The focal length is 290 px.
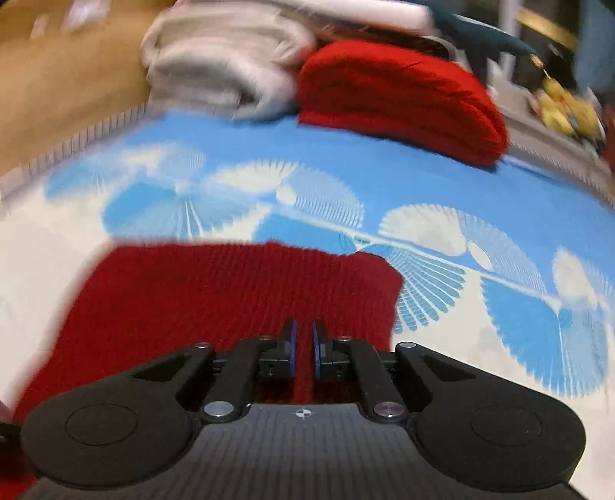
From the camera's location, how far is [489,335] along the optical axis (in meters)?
0.25

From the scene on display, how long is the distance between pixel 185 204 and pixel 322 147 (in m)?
0.33

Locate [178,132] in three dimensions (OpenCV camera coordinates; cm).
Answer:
(-34.1, -33.6, 66.2)

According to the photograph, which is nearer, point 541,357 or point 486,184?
point 541,357

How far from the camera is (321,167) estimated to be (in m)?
0.52

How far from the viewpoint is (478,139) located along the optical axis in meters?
0.55

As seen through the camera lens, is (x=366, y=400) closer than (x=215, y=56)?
Yes

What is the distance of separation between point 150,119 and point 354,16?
693 mm

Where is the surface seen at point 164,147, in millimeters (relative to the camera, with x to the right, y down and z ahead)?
(-332, -259, 583)

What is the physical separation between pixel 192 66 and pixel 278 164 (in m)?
0.49

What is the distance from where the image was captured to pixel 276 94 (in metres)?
0.64

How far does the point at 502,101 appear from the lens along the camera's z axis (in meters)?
0.83

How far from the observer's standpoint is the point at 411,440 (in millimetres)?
47

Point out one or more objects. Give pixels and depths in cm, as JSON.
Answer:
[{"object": "bright red knit", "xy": [400, 100], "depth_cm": 56.4}]

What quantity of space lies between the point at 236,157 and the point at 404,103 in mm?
396

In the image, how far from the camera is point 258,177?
0.47 m

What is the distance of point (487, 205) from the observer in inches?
18.43

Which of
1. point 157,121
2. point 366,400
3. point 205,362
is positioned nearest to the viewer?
point 366,400
